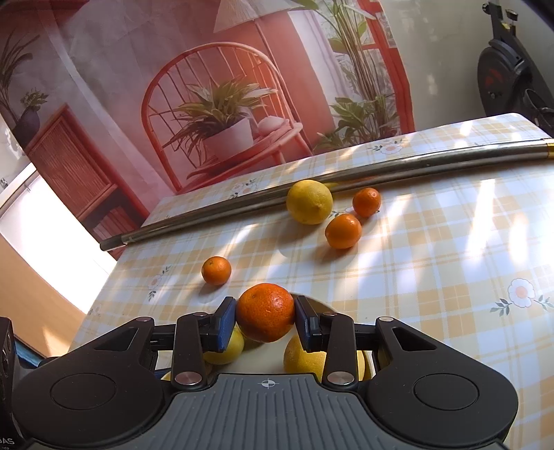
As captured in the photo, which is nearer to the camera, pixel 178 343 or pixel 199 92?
pixel 178 343

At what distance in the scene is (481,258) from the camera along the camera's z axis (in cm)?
18.0

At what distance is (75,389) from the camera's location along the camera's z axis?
4.2 centimetres

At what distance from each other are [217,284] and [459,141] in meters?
0.430

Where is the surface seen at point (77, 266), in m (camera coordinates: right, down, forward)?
(-0.936, 0.120, 1.043)

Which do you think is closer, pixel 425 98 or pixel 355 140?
pixel 355 140

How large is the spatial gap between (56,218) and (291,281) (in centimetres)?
125.9

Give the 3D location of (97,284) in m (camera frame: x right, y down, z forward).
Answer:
(-0.882, 0.220, 1.141)

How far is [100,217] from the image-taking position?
66.2 cm

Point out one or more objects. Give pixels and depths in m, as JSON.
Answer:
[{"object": "mandarin", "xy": [265, 311], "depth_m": 0.126}]

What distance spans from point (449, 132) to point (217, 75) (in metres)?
0.567

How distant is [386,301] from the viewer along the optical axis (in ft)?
0.687

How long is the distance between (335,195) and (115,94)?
605 millimetres

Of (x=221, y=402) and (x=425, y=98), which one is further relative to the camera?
(x=425, y=98)

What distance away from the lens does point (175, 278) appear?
37.9 centimetres

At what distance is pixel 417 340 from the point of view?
70mm

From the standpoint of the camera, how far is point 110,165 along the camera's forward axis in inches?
23.82

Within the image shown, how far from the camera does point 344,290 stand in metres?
0.239
